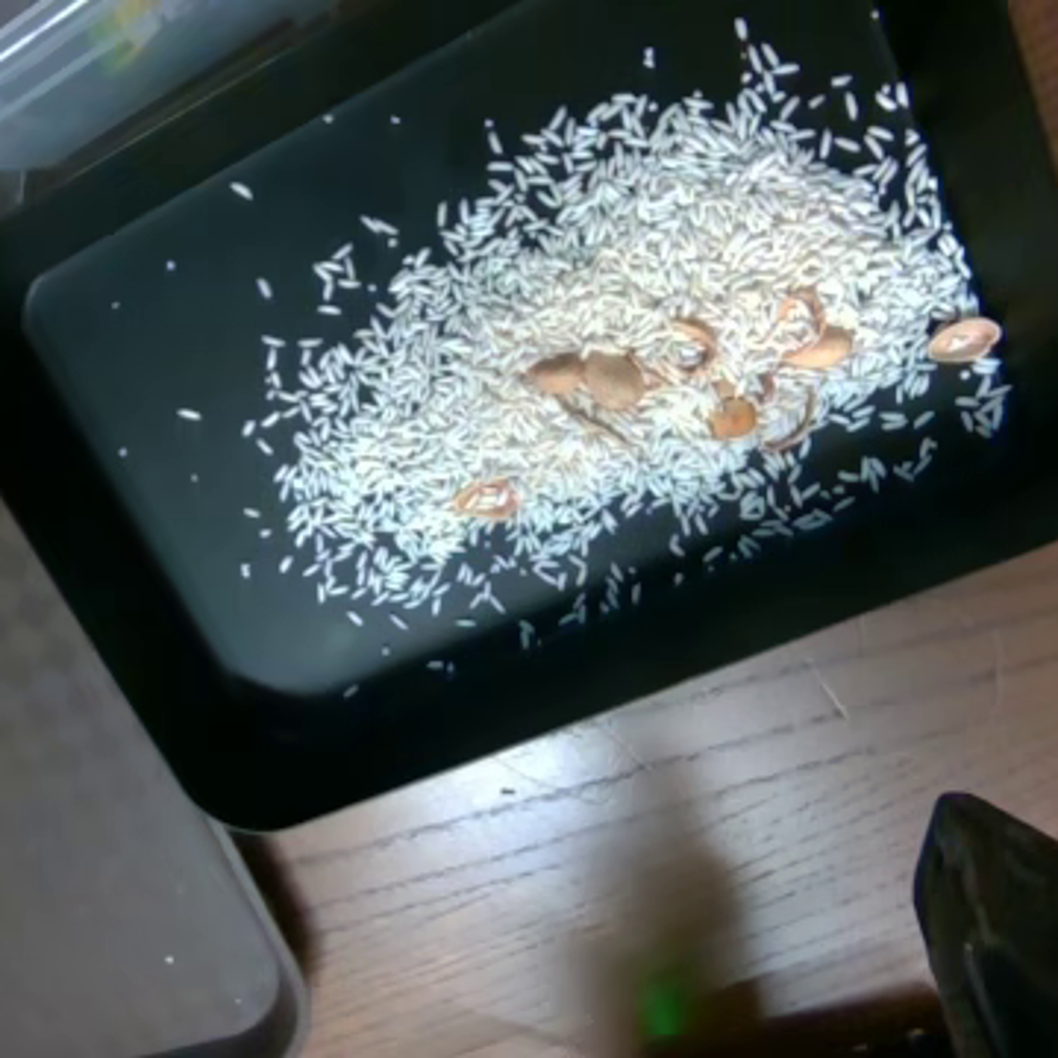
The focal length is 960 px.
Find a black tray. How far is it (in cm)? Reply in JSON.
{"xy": [80, 339], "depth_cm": 28.4}
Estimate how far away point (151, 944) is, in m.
0.35
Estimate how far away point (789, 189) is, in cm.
25.0
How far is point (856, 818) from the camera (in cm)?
31.0
